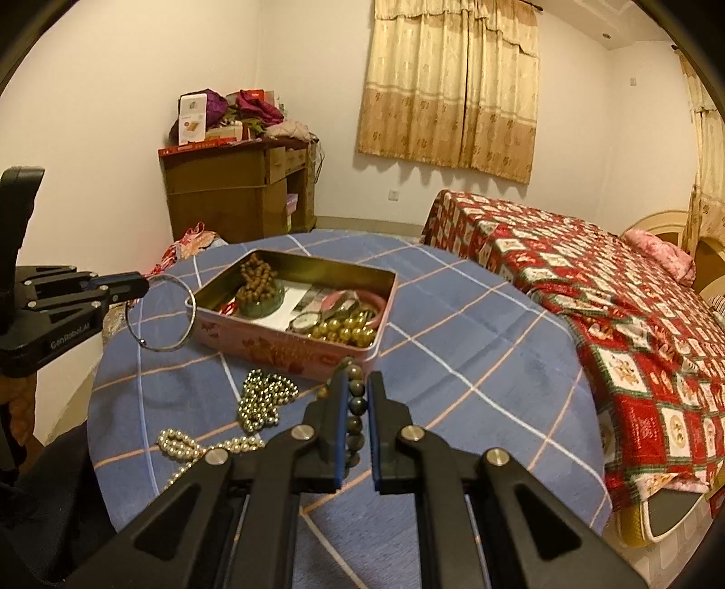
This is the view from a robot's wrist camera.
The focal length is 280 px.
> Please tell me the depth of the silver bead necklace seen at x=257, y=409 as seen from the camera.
20.0 cm
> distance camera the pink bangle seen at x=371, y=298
34.6 cm
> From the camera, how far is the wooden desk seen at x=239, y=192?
113.0 cm
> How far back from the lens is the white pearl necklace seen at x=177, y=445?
16.0 cm
